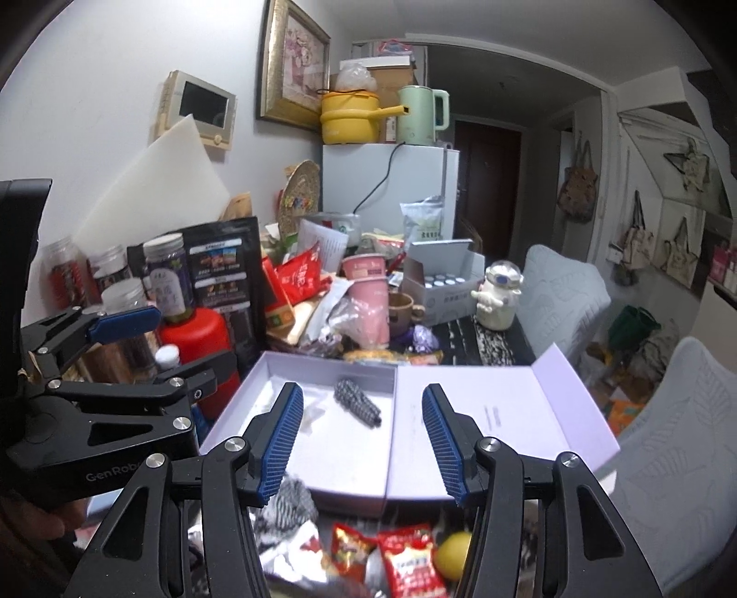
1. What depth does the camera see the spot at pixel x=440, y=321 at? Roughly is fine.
668 mm
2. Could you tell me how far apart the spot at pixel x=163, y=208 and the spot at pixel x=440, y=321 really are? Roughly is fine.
656 mm
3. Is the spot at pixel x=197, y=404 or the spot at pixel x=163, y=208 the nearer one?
the spot at pixel x=197, y=404
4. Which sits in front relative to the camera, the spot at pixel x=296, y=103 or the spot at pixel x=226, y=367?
the spot at pixel x=226, y=367
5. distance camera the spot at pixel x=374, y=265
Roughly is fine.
517 mm
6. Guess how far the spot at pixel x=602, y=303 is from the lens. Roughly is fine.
385 mm
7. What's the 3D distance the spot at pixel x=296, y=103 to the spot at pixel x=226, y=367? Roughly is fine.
936 mm
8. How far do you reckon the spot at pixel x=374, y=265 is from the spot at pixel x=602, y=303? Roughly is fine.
447 mm
